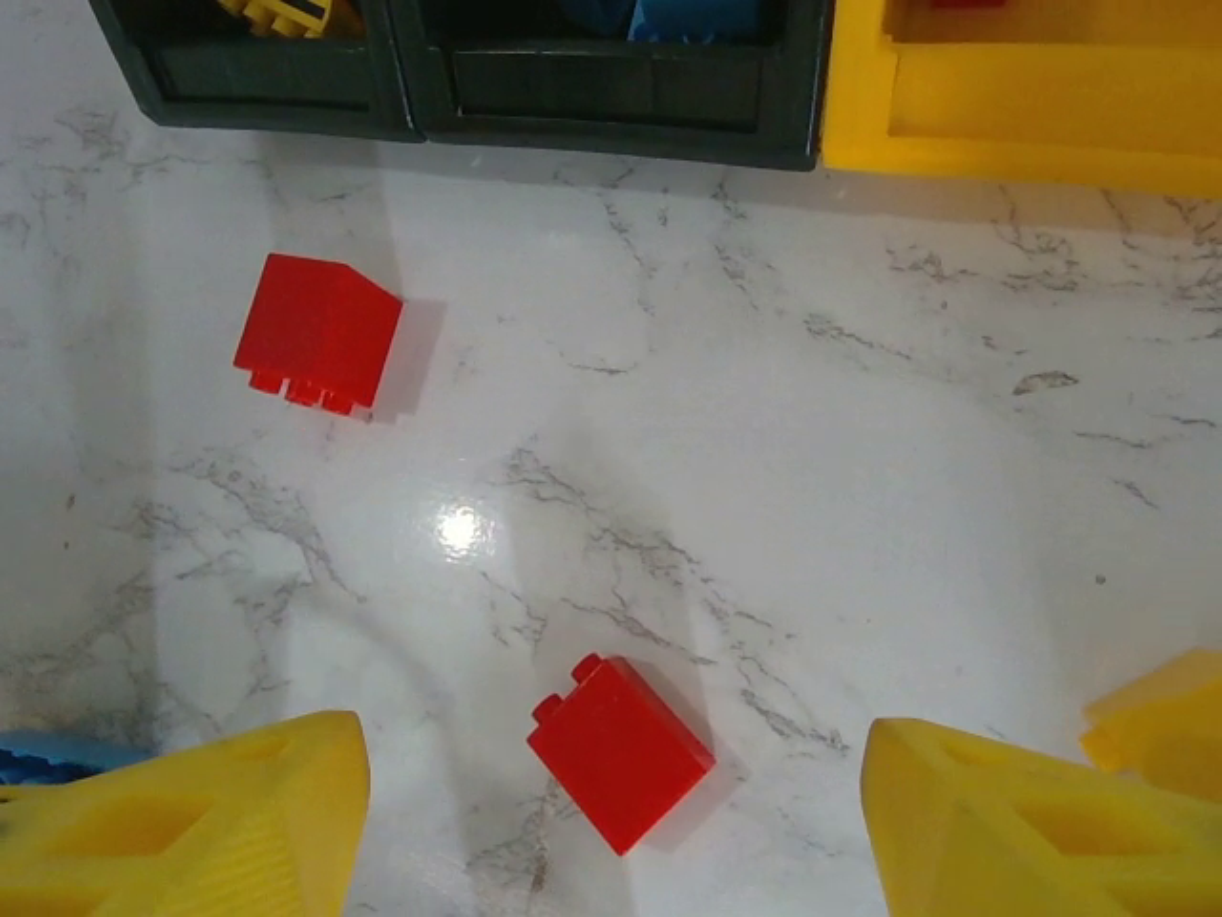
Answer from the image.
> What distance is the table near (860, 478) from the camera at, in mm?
Its depth is about 200 mm.
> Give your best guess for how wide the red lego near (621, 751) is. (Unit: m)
roughly 0.038 m
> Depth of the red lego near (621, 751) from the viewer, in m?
I'd say 0.191 m.
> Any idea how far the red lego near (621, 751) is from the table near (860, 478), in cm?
It comes to 9.5 cm.
